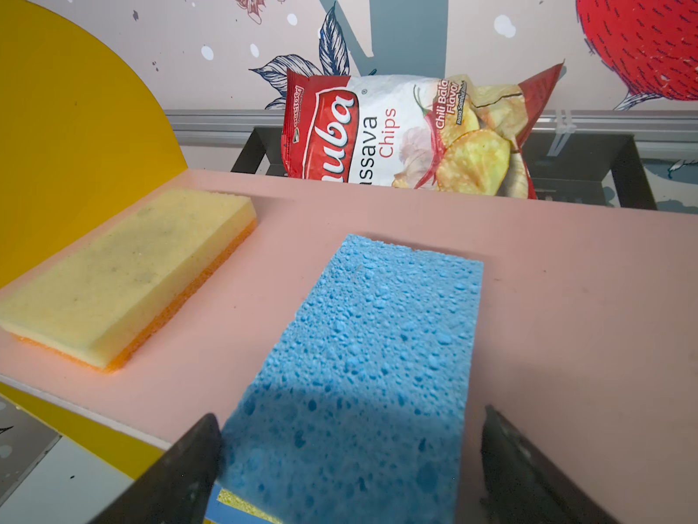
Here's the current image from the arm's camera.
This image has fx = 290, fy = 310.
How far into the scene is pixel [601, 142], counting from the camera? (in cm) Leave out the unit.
28.2
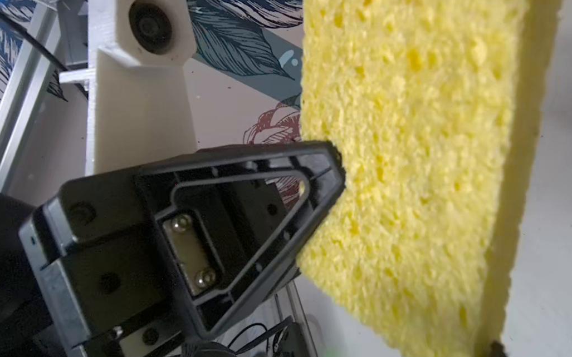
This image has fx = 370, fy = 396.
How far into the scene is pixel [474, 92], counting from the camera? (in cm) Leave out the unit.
7.3
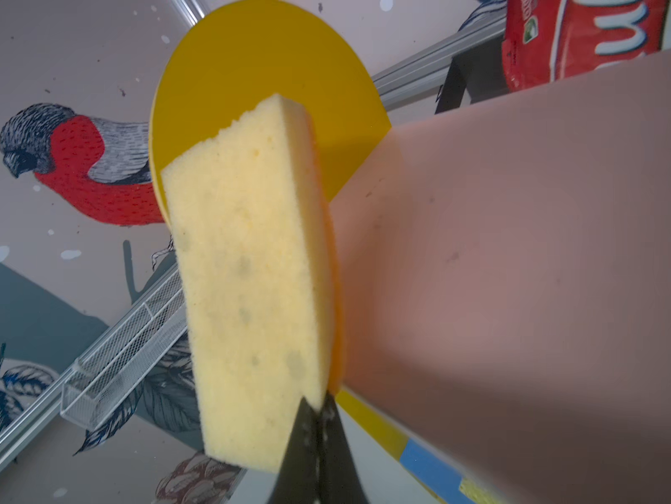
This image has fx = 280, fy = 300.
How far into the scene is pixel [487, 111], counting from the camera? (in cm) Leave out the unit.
19.1
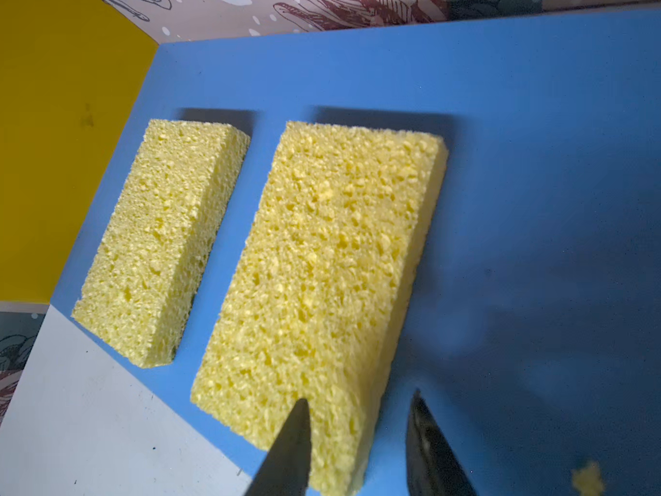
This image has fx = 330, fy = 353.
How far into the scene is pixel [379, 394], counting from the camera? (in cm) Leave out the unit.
11.6
